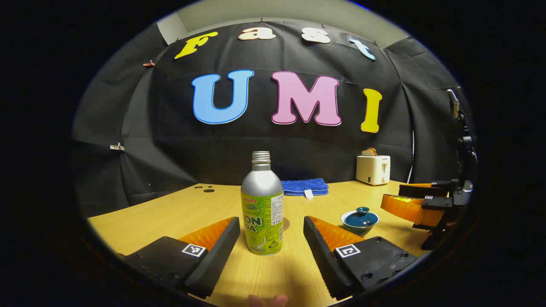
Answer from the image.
Query: Could you estimate how far the bottle near x=262, y=205 is from the camera, in mm? Format: JSON
Result: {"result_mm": 161}
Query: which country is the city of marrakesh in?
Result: it's in morocco
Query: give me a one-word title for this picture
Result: gripper
Query: How far are the table near x=170, y=213 and the bottle near x=262, y=205 from each other, in mm? Format: JSON
Result: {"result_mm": 334}
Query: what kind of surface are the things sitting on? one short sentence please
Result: they're on a light wood-coloured table.
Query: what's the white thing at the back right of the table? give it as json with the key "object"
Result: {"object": "toaster"}
